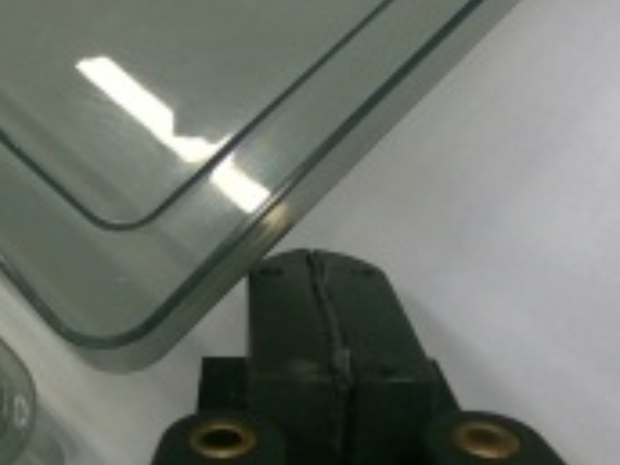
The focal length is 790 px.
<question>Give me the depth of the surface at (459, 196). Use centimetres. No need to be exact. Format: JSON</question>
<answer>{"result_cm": 13}</answer>
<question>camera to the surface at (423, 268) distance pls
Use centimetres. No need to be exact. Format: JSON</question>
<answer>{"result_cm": 12}</answer>
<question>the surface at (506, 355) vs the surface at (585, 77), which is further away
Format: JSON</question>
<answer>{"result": "surface at (585, 77)"}</answer>
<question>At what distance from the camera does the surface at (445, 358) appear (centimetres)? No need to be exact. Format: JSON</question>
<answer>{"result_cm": 12}</answer>
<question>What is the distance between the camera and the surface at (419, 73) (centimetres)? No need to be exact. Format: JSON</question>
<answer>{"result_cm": 14}</answer>
